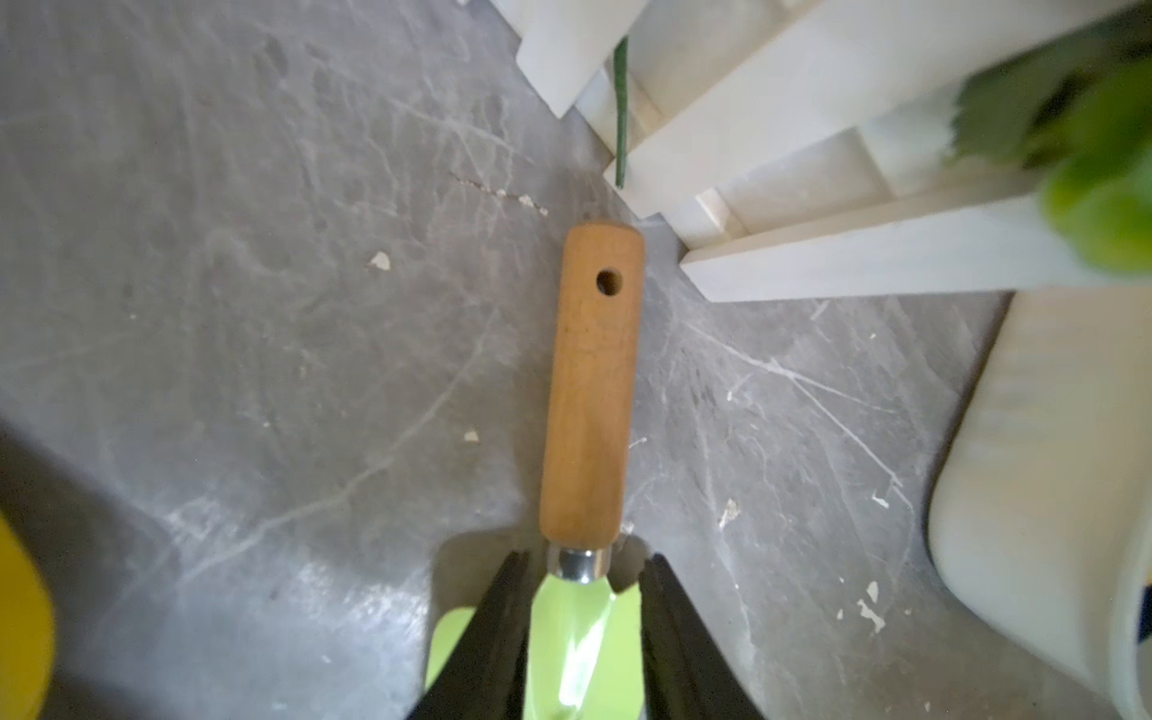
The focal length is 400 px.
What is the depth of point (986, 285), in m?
0.069
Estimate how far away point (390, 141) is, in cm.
10.3
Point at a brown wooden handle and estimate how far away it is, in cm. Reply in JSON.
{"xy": [602, 276], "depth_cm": 10.6}
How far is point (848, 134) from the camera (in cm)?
7.4
